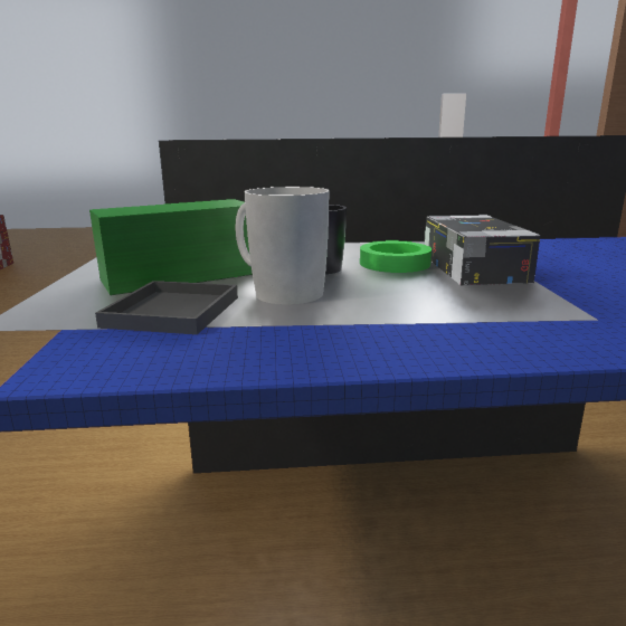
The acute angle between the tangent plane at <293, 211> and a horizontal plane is 89 degrees.
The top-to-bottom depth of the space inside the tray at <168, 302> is 13mm.
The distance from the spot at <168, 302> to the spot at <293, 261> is 152mm.
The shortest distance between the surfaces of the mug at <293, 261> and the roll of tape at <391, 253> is 115mm.
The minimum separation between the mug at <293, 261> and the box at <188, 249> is 23mm.
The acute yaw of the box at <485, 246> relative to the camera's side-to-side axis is 86 degrees.
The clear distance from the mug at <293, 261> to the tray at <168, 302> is 19mm.
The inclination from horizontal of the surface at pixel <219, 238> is 90 degrees.
